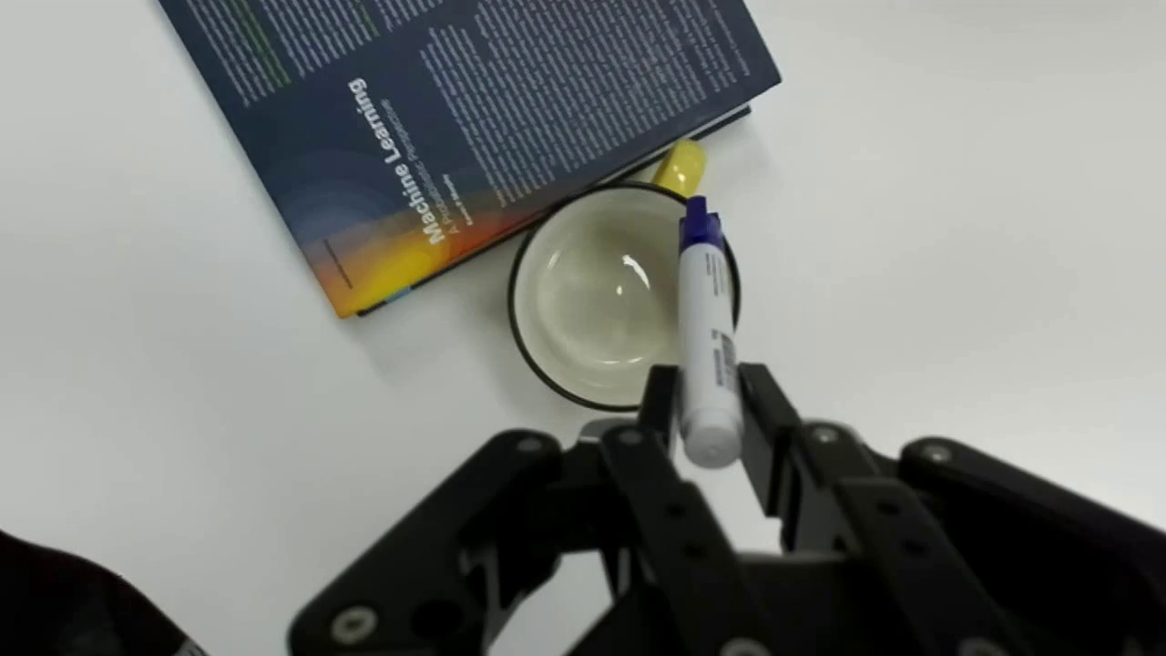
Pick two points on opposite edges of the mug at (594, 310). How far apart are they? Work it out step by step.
Actual size: about 9.4 cm
Endpoints: (582, 404), (612, 182)
Apparent size = sqrt((612 - 582)^2 + (404 - 182)^2) = 224 px
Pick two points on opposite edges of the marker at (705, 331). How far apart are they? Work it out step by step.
Actual size: about 1.4 cm
Endpoints: (680, 332), (733, 331)
Apparent size = sqrt((733 - 680)^2 + (332 - 331)^2) = 53 px
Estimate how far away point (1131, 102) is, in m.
0.367
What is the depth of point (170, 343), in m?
0.352
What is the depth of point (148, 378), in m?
0.353
